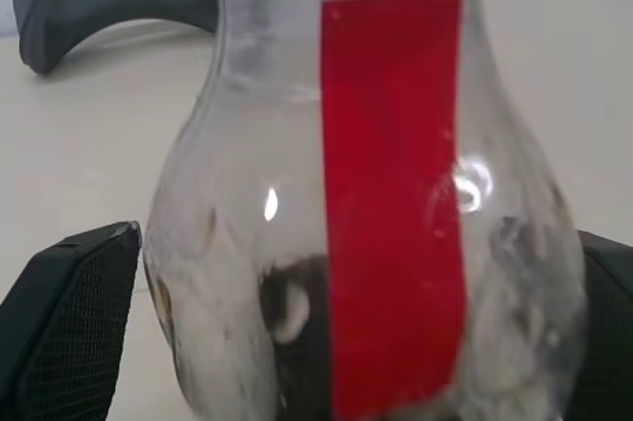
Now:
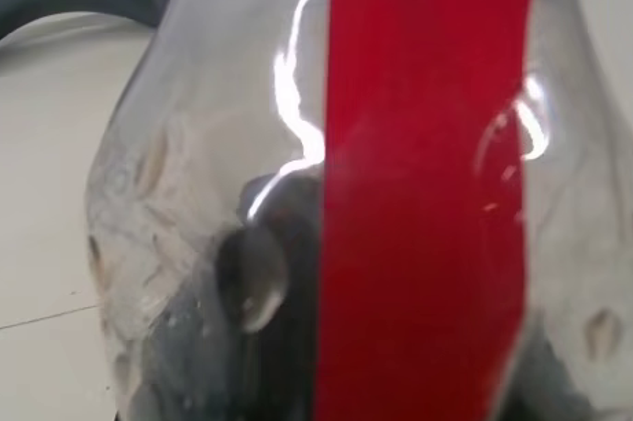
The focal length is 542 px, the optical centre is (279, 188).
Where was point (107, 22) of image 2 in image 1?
[176, 29]
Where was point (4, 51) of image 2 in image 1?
[83, 53]
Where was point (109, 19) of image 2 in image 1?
[177, 26]
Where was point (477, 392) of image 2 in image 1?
on the gripper
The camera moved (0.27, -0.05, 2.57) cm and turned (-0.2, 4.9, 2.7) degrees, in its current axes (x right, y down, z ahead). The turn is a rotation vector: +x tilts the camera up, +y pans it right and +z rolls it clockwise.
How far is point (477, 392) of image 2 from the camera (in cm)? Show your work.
Same point in image 1: it moves with the camera, so can't triangulate
Depth by eye ≈ 9.7 cm
